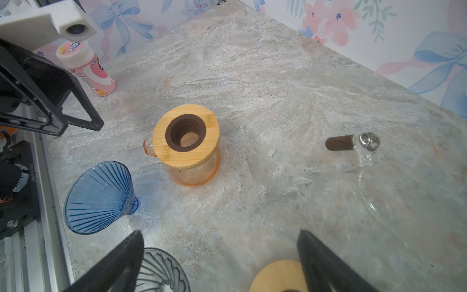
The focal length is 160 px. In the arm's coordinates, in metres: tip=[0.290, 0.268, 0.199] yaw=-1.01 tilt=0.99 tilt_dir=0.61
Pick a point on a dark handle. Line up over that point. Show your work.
Dark handle: pixel (339, 143)
Spot straight below the gripper: (228, 243)
Error right in the picture: about 0.170 m
Error up in the picture: about 0.119 m
Picture right, in the arm's axes = (cos(yaw), sin(yaw)) = (cos(-1.01), sin(-1.01)) = (0.532, -0.847)
Picture up, in the arm's axes = (-sin(yaw), cos(yaw)) = (0.847, 0.532)
Move = error right * picture right + error up * picture up = 0.170 * (0.532, -0.847) + 0.119 * (0.847, 0.532) = (0.191, -0.081) m
New position = tip + move = (0.290, 0.268) + (0.191, -0.081) = (0.481, 0.187) m
Distance to move = sqrt(0.191^2 + (-0.081)^2) = 0.207 m
Lined up before the move (within 0.02 m)? 0.207 >= 0.02, so no
